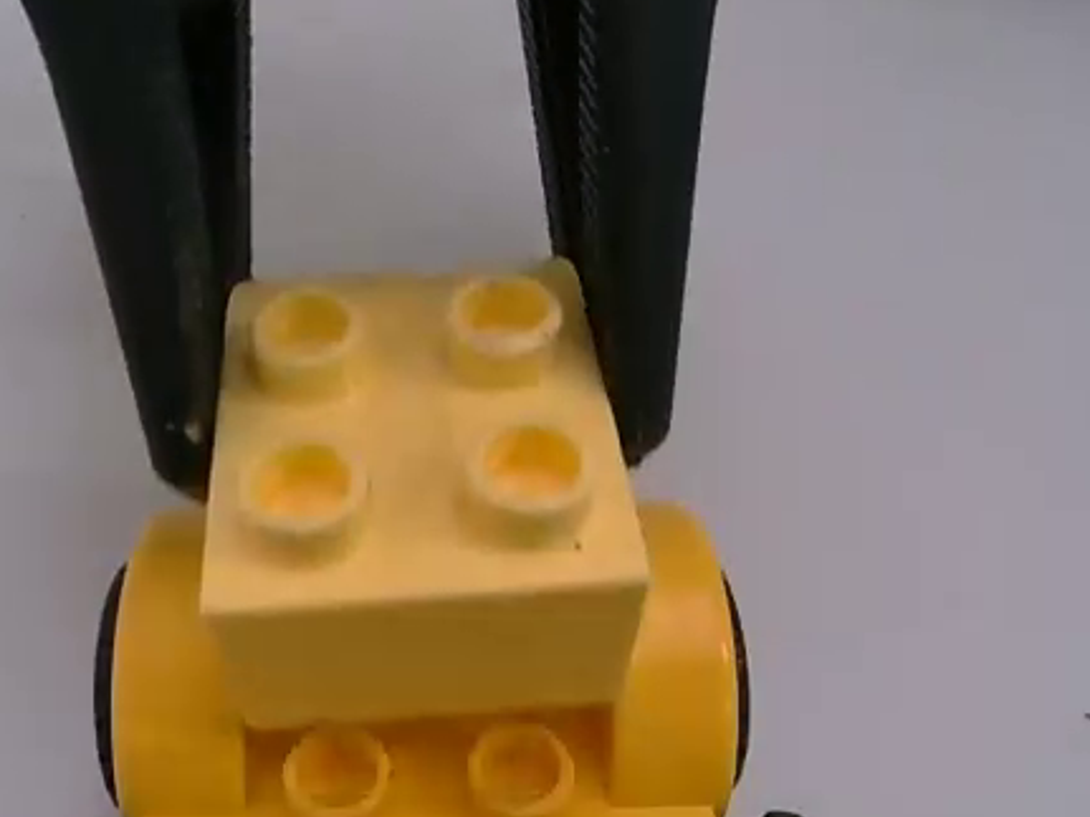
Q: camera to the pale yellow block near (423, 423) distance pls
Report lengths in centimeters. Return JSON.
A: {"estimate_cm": 8.0}
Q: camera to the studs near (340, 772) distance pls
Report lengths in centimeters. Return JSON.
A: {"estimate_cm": 8.7}
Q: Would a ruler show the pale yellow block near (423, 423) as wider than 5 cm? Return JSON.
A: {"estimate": false}
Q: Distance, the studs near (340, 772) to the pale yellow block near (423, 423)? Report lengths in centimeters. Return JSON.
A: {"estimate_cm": 3.2}
